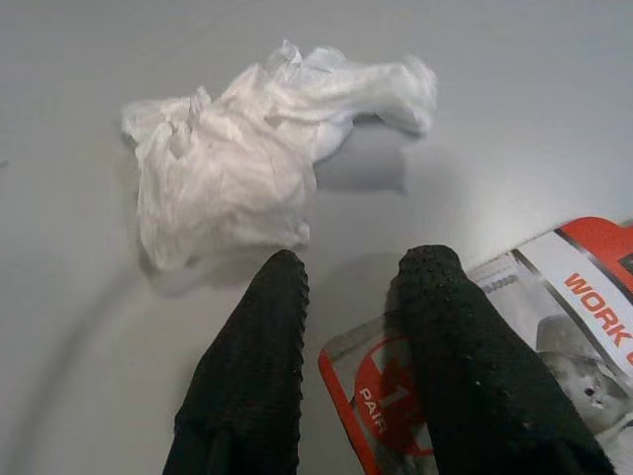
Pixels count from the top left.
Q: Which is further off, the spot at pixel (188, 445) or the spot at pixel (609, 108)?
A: spot at pixel (609, 108)
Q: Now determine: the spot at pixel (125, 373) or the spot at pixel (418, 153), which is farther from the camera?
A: spot at pixel (418, 153)
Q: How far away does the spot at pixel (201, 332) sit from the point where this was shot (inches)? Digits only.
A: 4
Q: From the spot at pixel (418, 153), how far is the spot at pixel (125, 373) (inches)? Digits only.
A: 4
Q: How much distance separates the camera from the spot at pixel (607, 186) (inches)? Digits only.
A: 4
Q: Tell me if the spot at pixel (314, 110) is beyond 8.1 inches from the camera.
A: No.
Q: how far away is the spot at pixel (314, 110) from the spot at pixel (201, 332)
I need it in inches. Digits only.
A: 3
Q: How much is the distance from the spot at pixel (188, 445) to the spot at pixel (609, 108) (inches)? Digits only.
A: 6
